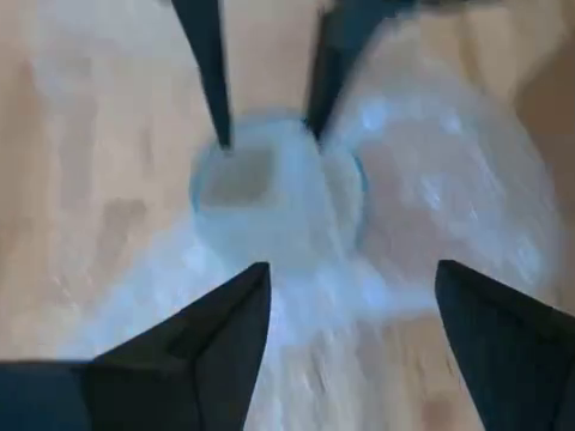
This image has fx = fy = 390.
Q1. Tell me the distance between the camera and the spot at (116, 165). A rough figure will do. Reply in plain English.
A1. Estimated at 12 inches.

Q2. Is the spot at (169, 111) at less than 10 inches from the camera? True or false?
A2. false

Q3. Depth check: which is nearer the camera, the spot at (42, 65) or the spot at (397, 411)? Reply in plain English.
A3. The spot at (397, 411) is in front.

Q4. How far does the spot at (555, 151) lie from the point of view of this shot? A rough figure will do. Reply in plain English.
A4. 11 inches.

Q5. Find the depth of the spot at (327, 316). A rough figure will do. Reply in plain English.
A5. It's roughly 11 inches from the lens.

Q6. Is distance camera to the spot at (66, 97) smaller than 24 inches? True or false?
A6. true

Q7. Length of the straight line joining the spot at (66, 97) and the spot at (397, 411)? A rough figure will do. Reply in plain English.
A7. Close to 13 inches.

